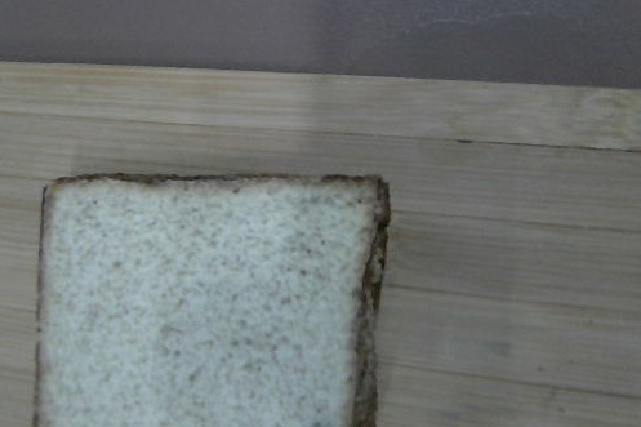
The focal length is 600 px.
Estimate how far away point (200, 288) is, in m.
0.153
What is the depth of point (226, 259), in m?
0.153
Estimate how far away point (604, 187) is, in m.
0.170
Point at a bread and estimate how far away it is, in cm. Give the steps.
Location: (209, 301)
Endpoints: (38, 315), (373, 315)
Size in pixels = 373 - 38 = 335 px
Physical size: about 9.0 cm
Depth = focal length * physical size / size in pixels = 600 * 9.0 / 335 = 16.1 cm
